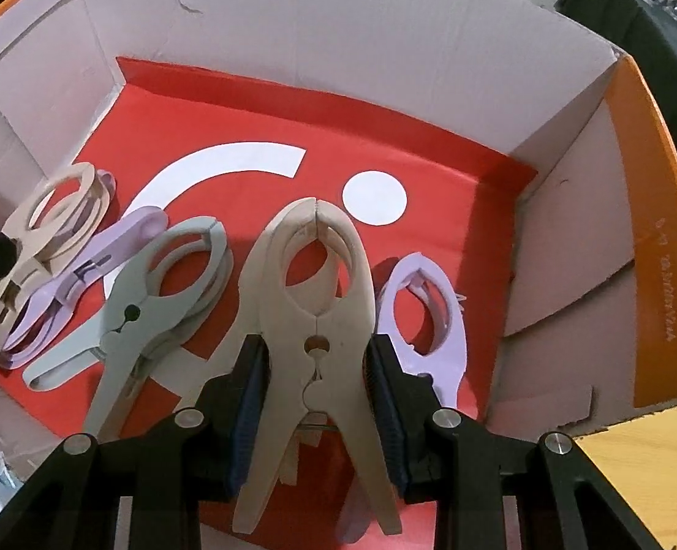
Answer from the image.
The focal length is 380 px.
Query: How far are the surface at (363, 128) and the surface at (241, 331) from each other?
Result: 12.3 centimeters
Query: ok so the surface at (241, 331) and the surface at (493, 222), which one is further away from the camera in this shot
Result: The surface at (493, 222)
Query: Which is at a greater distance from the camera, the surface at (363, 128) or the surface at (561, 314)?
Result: The surface at (363, 128)
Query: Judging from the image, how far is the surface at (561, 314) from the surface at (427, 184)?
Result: 9.7 centimeters
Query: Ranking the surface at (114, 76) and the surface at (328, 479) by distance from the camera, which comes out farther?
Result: The surface at (114, 76)
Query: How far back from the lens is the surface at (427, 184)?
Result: 19.0 centimeters
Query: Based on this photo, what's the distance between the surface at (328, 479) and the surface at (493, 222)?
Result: 14.5 centimeters
